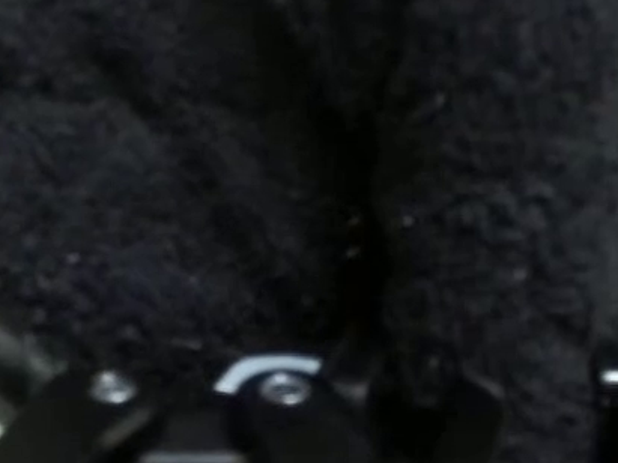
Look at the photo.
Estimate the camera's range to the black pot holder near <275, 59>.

The range from the camera to the black pot holder near <275, 59> is 13.9 centimeters.

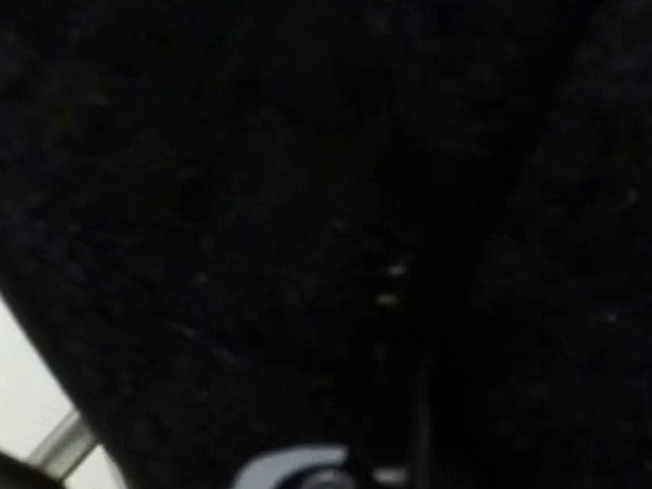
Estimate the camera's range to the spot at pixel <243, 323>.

The range from the camera to the spot at pixel <243, 323> is 14.3 centimeters.

